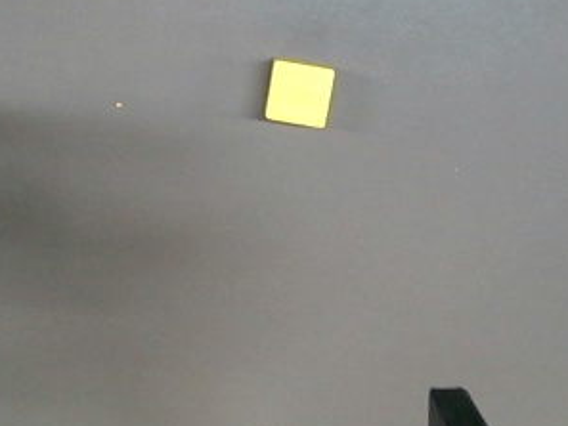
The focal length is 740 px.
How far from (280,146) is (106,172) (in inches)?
6.19

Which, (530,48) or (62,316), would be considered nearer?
(530,48)

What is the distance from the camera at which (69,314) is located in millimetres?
690

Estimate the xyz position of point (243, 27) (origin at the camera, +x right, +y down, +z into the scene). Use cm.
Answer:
(-3.5, -16.1, 62.8)

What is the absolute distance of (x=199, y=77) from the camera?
2.093ft

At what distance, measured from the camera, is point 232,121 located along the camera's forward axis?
64.8 cm

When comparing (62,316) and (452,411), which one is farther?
(62,316)

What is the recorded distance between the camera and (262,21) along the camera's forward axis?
0.63 m

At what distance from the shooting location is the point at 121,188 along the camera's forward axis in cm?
66.1

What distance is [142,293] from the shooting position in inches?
26.99

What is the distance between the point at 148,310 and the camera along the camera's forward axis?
69.0 centimetres

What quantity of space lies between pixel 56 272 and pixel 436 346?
0.36 m

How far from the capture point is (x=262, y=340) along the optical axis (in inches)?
27.53

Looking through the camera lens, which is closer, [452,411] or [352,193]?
[452,411]

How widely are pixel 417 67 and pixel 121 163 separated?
0.27 m

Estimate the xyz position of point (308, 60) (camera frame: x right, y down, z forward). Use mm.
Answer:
(21, -134, 636)

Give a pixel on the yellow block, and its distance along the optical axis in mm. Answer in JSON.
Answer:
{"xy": [299, 92], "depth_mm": 595}

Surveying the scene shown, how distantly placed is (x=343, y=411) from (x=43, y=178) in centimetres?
35.2
